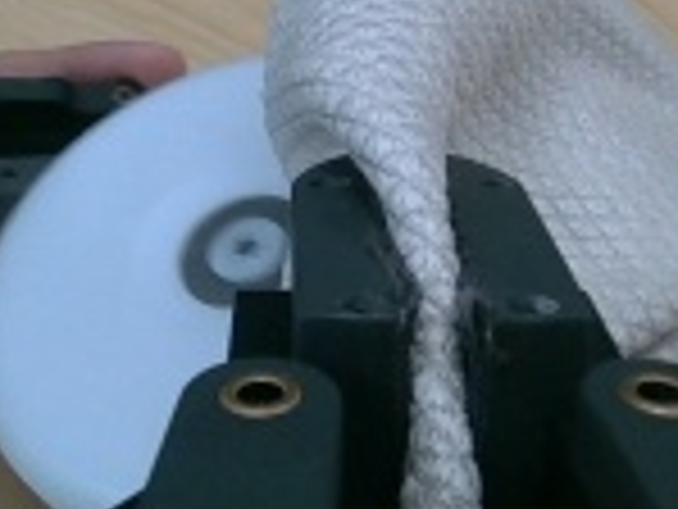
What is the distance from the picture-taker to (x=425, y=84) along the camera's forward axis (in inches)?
4.14

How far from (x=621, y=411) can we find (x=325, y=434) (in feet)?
0.07

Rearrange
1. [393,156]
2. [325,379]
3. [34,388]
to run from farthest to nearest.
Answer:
1. [34,388]
2. [393,156]
3. [325,379]

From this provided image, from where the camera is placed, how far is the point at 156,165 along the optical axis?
14.9cm

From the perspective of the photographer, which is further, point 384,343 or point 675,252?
point 675,252

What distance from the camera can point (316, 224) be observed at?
0.296ft

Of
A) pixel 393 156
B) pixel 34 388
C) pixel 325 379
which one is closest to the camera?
pixel 325 379

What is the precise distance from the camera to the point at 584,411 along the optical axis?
0.07 metres

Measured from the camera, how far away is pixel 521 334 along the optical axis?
0.250ft

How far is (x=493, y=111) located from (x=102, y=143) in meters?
0.07

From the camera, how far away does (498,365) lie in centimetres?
7.7

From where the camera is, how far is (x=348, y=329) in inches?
3.06

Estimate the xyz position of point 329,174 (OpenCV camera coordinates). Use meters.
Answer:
(-0.001, -0.008, 0.098)

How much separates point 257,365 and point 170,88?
0.321ft

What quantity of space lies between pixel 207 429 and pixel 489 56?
0.08 m

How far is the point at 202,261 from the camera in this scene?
128mm

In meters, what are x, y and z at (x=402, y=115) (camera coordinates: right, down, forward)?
(0.006, -0.014, 0.098)

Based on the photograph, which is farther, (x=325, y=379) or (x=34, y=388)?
(x=34, y=388)

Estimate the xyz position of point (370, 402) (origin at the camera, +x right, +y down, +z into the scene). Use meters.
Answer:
(0.002, 0.012, 0.079)

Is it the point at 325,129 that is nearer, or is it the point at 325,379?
the point at 325,379

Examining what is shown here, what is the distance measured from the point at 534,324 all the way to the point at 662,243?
0.06m

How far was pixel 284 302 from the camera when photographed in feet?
0.30

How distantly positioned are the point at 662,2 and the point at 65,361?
26.1cm
